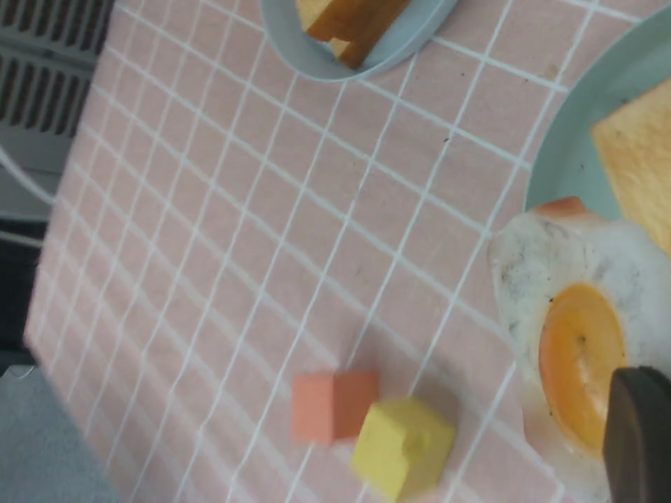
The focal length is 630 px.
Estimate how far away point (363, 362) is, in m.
0.39
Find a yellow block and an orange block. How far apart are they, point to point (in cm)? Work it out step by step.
Yellow block: at (407, 435), depth ≈ 31.6 cm
Orange block: at (333, 395), depth ≈ 34.8 cm
Difference across the image ≈ 4.4 cm
Depth difference = 34.8 - 31.6 = 3.2 cm
Distance = sqrt(difference across the image^2 + depth difference^2) = sqrt(4.4^2 + 3.2^2) = 5.4 cm
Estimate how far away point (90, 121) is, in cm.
65.2
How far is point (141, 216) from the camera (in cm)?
57.1
